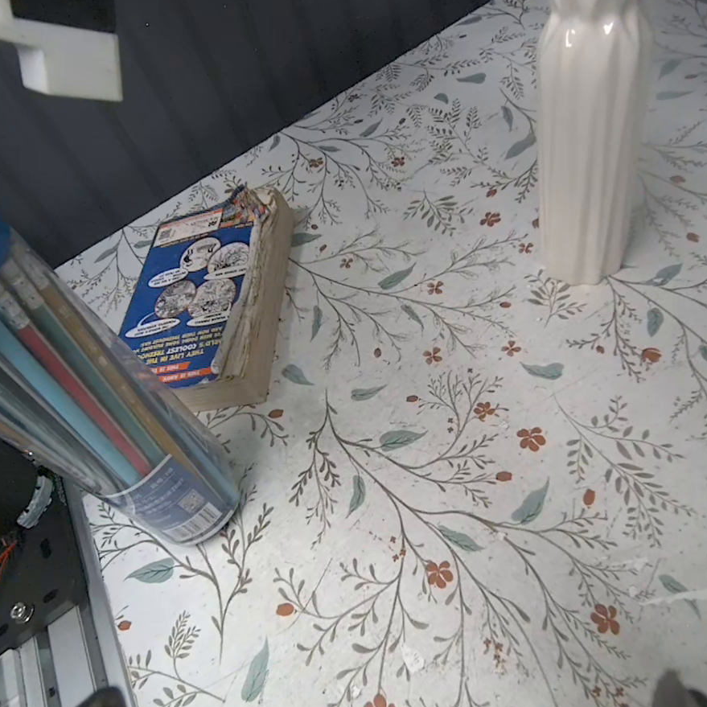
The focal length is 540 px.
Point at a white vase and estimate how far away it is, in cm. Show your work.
Position in the image: (596, 41)
Edges: (538, 108), (644, 112)
Apparent span = √((644 - 538)² + (112 - 108)²) = 106 px
Actual span ≈ 5.6 cm
Depth = focal length · actual span / apparent span = 540 · 5.6 / 106 = 28.5 cm
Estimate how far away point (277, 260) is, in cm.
45.4
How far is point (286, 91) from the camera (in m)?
0.62
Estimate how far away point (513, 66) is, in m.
0.56
